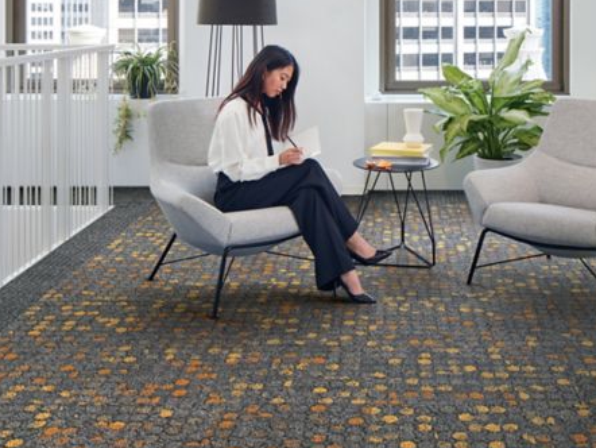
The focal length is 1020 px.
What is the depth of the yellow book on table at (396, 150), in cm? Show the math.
Endpoints: (369, 149), (429, 150)
Actual size ≈ 30.6 cm
Size in pixels = √((429 − 369)² + (150 − 149)²) = 60 px
Distance = focal length × actual size / size in pixels = 1020 × 30.6 / 60 = 520.2 cm
